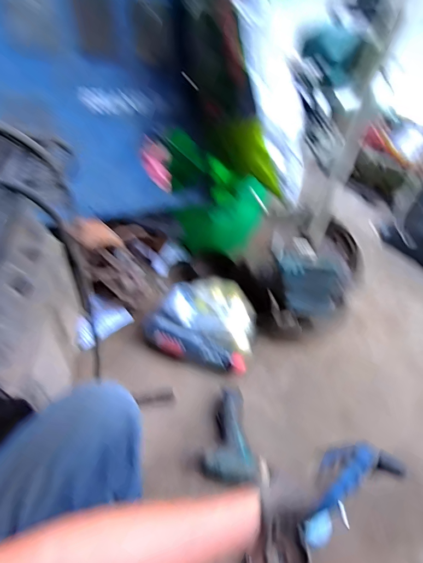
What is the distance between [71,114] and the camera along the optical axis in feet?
2.415

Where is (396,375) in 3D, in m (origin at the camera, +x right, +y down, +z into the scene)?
(0.531, 0.271, 0.987)

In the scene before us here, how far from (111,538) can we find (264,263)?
754mm

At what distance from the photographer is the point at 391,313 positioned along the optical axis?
1.110m

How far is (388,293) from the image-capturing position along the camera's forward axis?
109.7cm

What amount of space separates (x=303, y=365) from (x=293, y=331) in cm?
9.3

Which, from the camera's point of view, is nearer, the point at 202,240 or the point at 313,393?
the point at 313,393

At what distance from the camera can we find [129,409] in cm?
42.0

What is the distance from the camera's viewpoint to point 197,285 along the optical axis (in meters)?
0.962

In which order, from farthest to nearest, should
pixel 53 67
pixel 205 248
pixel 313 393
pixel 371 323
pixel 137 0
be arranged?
pixel 205 248
pixel 371 323
pixel 313 393
pixel 137 0
pixel 53 67

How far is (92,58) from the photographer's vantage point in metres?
0.729

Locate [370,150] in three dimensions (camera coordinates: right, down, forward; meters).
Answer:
(0.738, -0.606, 1.591)

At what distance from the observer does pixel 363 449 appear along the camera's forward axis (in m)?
0.353

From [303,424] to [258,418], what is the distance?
0.115m

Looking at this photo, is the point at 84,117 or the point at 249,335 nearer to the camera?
the point at 84,117

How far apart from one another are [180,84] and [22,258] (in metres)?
0.545

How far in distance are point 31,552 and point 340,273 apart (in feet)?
2.525

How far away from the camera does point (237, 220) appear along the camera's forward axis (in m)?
1.085

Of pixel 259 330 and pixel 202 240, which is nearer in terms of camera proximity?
pixel 259 330

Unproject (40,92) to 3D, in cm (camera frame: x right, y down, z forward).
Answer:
(-33.1, -36.5, 66.3)

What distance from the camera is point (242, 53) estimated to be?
62.3cm

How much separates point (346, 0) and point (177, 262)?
0.835 m

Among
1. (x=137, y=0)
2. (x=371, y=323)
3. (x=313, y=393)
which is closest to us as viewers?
(x=137, y=0)
